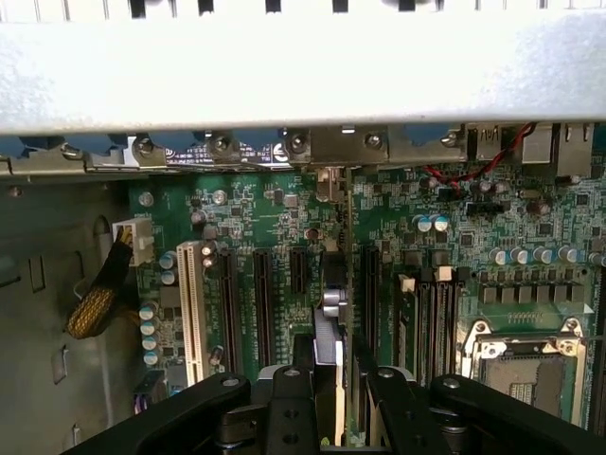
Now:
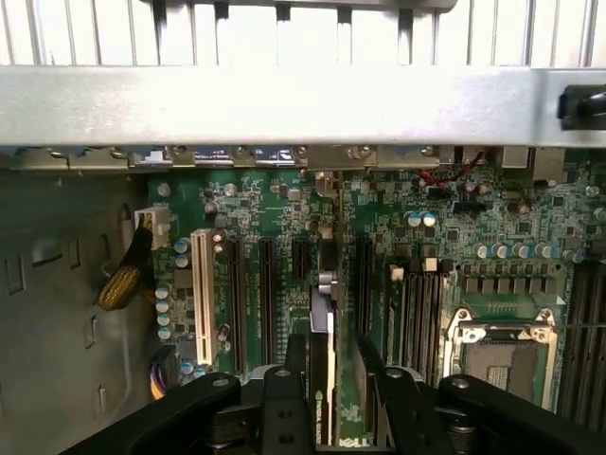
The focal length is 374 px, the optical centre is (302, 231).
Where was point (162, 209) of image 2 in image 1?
[143, 220]
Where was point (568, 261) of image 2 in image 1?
[595, 265]
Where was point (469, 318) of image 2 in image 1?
[487, 331]
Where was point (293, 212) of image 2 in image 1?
[289, 220]
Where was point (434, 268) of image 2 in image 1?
[448, 277]
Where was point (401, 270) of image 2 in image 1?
[411, 281]
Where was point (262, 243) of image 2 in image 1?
[257, 255]
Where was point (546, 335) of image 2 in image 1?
[574, 347]
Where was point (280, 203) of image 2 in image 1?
[276, 210]
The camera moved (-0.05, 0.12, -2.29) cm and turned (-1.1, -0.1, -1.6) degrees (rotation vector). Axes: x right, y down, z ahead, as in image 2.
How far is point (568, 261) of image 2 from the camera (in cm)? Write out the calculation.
In image 1: (595, 265)
Lens distortion: small
With the camera's turn undone = (595, 265) rotated by (1.1, 0.1, 1.6) degrees = (595, 266)
Parallax in x = 595 - 568 = 27 px
Pixels from centre = 595 - 302 = 293 px
Depth = (focal length · move right - pixels from centre · move ahead) / parallax = (374 · (-0.05) - 293 · (-2.29)) / 27 = (-18.7 - (-670.97)) / 27 = 652.27 / 27 = 24.2 cm
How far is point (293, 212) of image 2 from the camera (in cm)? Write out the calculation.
In image 1: (289, 220)
Lens distortion: small
With the camera's turn undone = (289, 220) rotated by (1.1, 0.1, 1.6) degrees = (290, 212)
Parallax in x = 290 - 293 = -3 px, too small to triangulate
Depth by eye ≈ 23.6 cm
